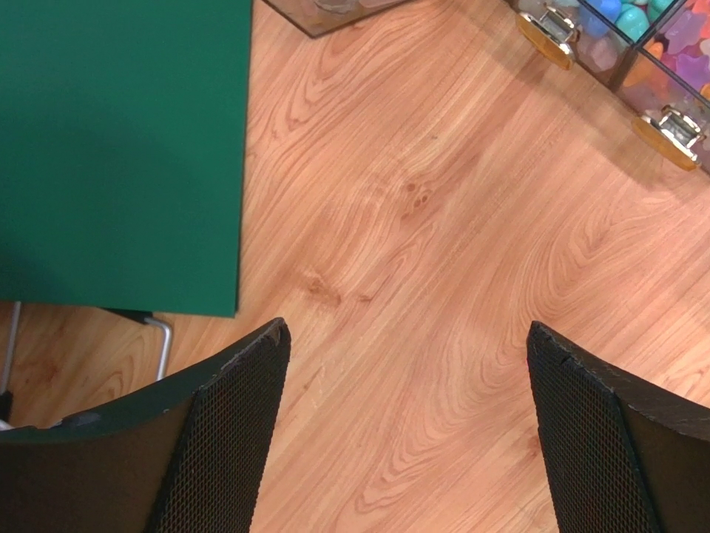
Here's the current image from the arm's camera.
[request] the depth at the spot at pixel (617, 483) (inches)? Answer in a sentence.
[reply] The spot at pixel (617, 483) appears at a camera distance of 3.1 inches.
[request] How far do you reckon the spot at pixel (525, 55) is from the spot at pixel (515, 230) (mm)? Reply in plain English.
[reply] Straight-line distance, the spot at pixel (525, 55) to the spot at pixel (515, 230): 103 millimetres.
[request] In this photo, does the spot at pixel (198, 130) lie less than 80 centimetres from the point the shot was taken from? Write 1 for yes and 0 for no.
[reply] 1
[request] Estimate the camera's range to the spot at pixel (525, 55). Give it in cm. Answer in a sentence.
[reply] Looking through the camera, the spot at pixel (525, 55) is about 27.5 centimetres away.
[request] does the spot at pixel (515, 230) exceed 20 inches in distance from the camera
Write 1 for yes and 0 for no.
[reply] 0
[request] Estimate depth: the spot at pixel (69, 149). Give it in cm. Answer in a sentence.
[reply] The camera sees the spot at pixel (69, 149) at a depth of 35.6 centimetres.
